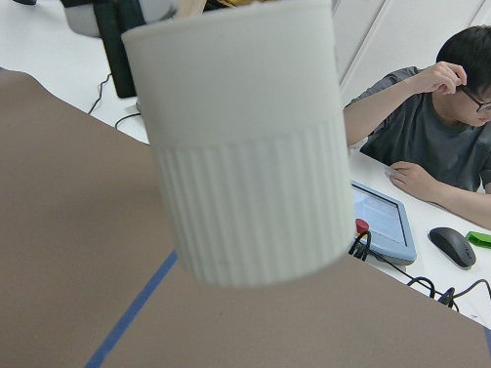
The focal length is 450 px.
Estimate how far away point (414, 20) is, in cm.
230.0
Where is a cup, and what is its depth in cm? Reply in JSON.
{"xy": [237, 84], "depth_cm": 11.8}
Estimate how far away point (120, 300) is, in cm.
41.8
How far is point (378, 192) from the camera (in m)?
1.02
